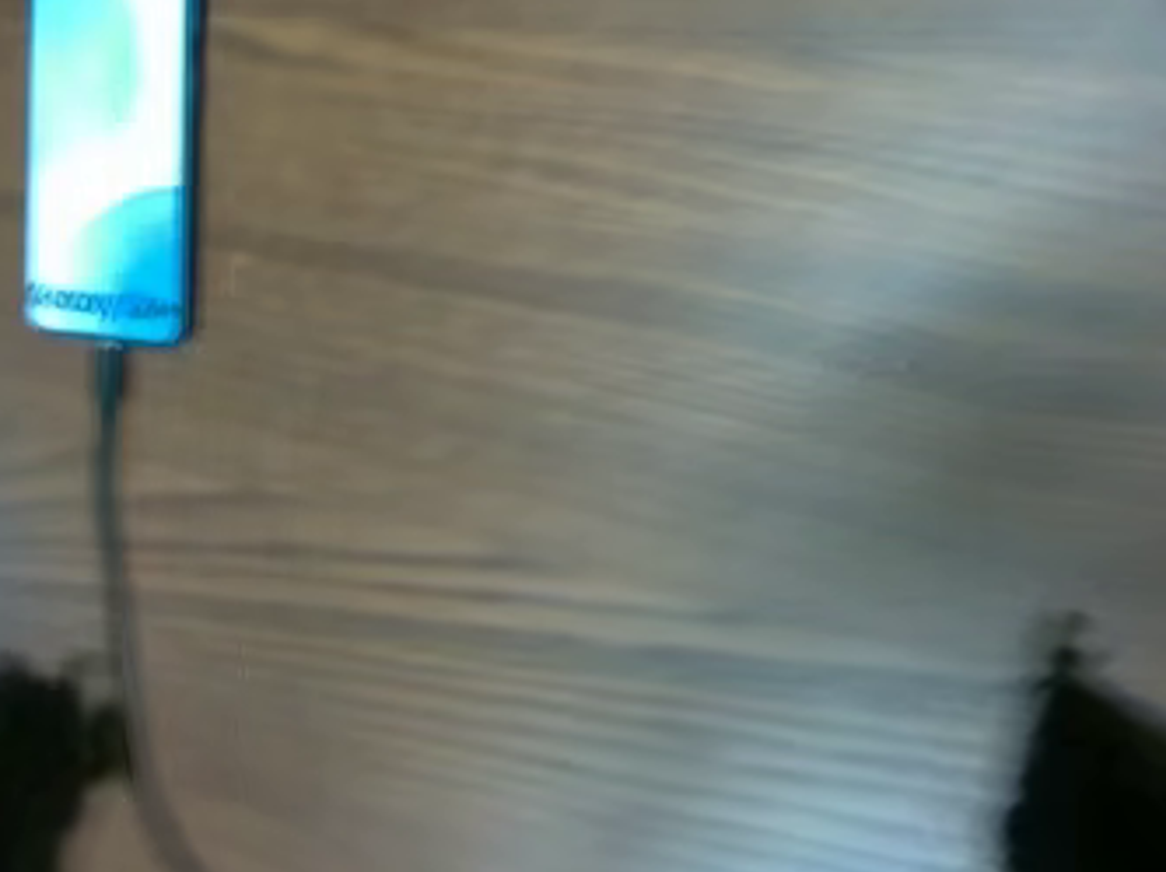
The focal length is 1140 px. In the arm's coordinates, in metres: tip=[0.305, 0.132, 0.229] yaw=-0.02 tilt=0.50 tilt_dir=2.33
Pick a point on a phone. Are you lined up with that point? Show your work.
Phone: at (117, 33)
Where the gripper would land: (869, 365)
Gap right in the picture: about -0.264 m
Gap up in the picture: about 0.105 m
Picture right, in the arm's axes = (cos(yaw), sin(yaw)) = (cos(-0.02), sin(-0.02)) = (1.000, -0.020)
Picture up, in the arm's axes = (-sin(yaw), cos(yaw)) = (0.020, 1.000)
Move = gap right * picture right + gap up * picture up = -0.264 * (1.000, -0.020) + 0.105 * (0.020, 1.000) = (-0.262, 0.110) m
Goal = tip + move = (0.305, 0.132) + (-0.262, 0.110) = (0.043, 0.242) m
Distance to move = sqrt((-0.262)^2 + 0.110^2) = 0.284 m
Lined up (within 0.02 m)? 0.284 >= 0.02, so no
